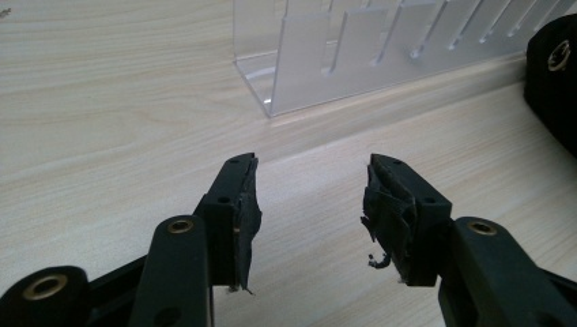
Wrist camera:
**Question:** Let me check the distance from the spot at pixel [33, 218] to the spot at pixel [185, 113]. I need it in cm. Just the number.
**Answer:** 9.5

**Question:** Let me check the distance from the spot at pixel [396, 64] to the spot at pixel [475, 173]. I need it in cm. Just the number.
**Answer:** 9.2

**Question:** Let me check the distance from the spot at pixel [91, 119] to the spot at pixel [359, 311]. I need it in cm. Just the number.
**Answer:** 18.3

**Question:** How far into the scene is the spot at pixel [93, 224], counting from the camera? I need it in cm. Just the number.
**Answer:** 14.0

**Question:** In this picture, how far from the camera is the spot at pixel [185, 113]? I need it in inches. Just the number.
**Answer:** 7.5

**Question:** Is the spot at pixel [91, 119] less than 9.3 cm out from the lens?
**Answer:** nope

